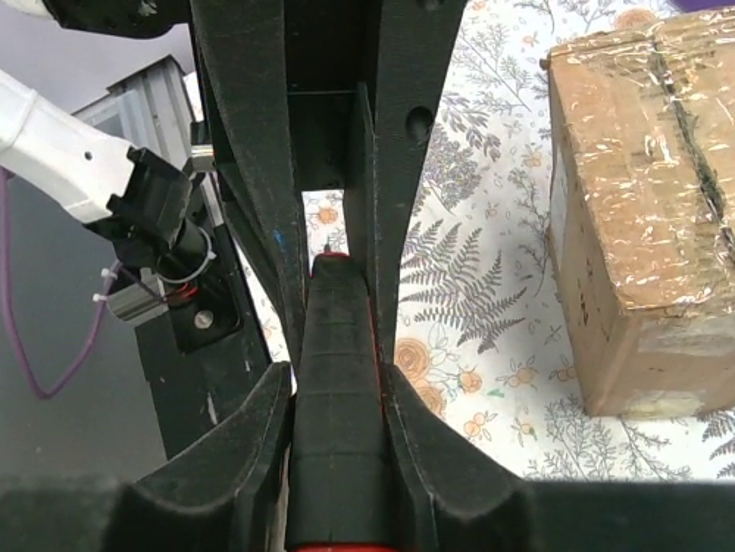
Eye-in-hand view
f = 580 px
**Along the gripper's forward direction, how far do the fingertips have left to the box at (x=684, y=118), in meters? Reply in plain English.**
Ignoring sideways offset, the box at (x=684, y=118) is ahead of the fingertips along the approach axis by 0.171m.

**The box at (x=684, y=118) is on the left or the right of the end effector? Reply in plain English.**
With the gripper as reference, the box at (x=684, y=118) sits to the right.

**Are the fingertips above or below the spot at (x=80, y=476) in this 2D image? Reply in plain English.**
In the 2D image, the fingertips are above the spot at (x=80, y=476).

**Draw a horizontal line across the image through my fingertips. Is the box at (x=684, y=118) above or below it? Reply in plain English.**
In the image, the box at (x=684, y=118) is above the fingertips.

